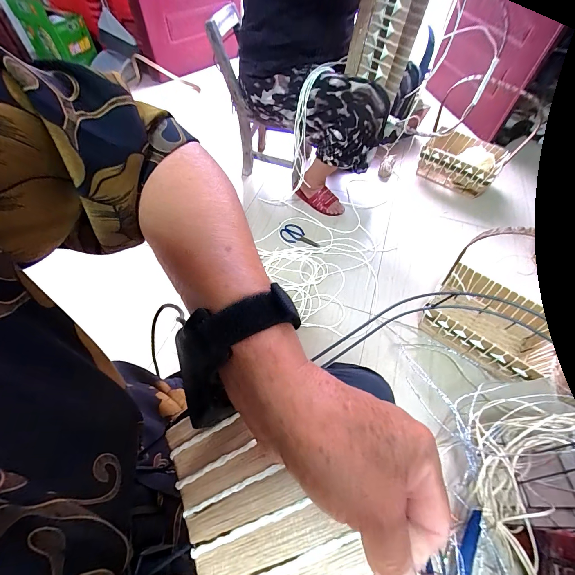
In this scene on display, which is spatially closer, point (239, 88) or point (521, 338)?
point (521, 338)

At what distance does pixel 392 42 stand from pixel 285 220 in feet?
2.228

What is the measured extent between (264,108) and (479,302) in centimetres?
103.0

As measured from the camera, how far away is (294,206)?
131.3 cm

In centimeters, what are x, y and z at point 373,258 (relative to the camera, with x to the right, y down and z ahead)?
(34.0, -11.4, 115.7)

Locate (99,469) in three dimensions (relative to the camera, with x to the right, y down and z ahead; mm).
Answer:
(-107, 103, 165)

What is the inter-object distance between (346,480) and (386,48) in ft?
3.843

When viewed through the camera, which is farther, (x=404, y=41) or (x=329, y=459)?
(x=404, y=41)

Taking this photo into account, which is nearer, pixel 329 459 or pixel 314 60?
pixel 329 459

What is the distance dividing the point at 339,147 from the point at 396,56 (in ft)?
1.521

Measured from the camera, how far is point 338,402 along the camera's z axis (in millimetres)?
140

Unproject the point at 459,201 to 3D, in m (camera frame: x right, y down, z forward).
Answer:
(0.873, -0.434, 1.478)

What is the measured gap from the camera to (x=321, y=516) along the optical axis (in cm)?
17.1

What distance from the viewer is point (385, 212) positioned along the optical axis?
1340 millimetres

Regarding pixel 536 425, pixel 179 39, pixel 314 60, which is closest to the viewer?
pixel 536 425

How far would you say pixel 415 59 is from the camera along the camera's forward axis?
1.528 m

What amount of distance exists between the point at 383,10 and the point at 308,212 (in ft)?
2.220

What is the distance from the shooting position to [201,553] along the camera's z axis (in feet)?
0.583

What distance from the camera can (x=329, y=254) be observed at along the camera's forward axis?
1.160 metres

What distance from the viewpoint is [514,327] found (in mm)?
979

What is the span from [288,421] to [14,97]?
208 mm

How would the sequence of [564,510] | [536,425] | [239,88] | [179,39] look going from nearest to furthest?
[536,425], [564,510], [239,88], [179,39]

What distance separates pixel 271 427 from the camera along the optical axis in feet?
0.459
